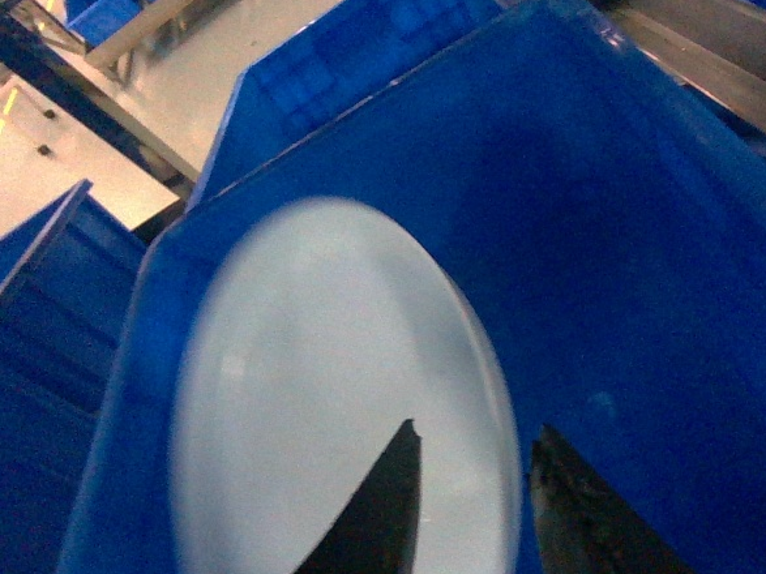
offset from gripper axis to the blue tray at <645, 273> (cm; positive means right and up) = (13.6, -8.2)
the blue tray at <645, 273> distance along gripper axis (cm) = 25.0
